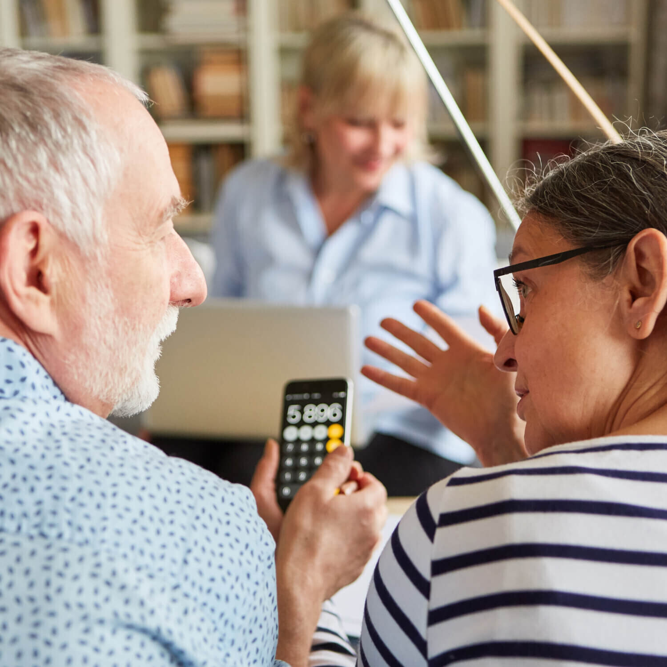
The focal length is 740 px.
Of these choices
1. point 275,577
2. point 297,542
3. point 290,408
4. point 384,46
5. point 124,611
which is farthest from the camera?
point 384,46

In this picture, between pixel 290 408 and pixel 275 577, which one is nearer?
pixel 275 577

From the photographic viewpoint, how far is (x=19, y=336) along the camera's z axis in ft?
1.71

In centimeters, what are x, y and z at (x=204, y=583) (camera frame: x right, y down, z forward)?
(-8, 16, 47)

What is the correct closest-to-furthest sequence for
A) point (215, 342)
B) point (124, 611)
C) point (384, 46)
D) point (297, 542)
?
point (124, 611)
point (297, 542)
point (215, 342)
point (384, 46)

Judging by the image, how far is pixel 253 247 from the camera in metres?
1.92

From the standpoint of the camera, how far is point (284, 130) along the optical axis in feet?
11.1

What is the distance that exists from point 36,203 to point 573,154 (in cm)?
52

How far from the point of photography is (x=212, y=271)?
2.44 metres

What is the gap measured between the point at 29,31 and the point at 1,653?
3.71m

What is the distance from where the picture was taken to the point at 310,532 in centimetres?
78

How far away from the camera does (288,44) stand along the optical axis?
337cm

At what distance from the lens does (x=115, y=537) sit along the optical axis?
17.2 inches

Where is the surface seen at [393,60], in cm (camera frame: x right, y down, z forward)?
(14, -66, 179)

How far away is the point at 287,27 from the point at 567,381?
3.13 metres

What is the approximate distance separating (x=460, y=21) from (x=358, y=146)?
6.04 ft

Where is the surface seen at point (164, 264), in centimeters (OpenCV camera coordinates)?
(-14, -6, 61)

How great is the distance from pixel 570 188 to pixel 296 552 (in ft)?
1.46

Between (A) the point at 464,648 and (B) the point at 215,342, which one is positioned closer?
(A) the point at 464,648

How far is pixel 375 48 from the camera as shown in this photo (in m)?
1.79

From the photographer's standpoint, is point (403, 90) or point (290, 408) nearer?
point (290, 408)

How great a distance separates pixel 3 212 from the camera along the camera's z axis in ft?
1.60

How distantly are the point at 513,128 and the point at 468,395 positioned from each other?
264 cm
